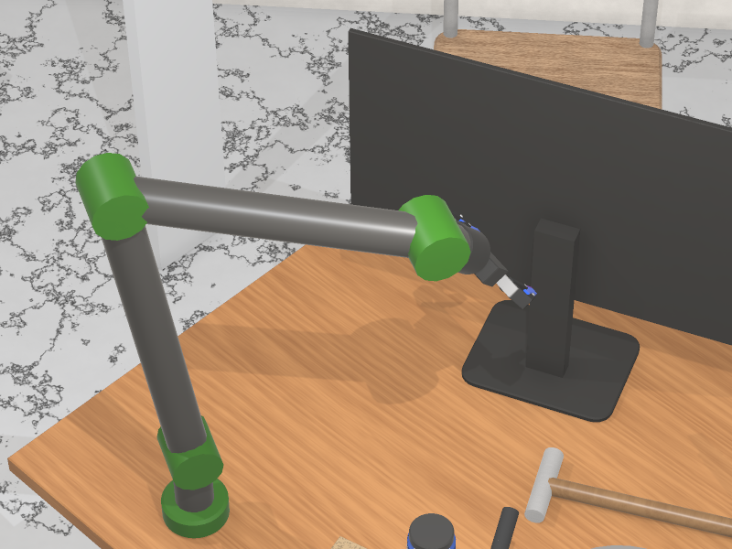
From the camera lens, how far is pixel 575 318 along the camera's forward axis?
127.81 inches

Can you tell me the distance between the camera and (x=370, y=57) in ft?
9.60

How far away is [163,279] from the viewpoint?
461.7cm

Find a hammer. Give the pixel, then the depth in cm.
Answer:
[612, 500], 300.3 cm

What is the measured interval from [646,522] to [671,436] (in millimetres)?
152

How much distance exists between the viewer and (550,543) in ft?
9.79

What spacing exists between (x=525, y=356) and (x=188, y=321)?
1459mm

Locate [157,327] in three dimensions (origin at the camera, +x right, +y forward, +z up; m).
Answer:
(-0.247, 2.707, -0.063)

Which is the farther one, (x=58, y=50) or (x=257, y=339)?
(x=58, y=50)

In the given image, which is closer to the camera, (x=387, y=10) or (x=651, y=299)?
(x=651, y=299)

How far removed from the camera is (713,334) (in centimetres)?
303.1

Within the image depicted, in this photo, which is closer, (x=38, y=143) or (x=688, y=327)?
(x=688, y=327)

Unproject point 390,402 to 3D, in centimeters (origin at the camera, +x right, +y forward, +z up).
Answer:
(3.4, 315.4, -17.7)

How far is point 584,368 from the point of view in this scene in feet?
10.44

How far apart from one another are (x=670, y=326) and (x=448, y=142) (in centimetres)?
39.2

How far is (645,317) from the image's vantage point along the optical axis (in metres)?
3.06

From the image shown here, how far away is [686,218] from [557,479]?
39.6 cm

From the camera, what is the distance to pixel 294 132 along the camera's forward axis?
16.138 feet
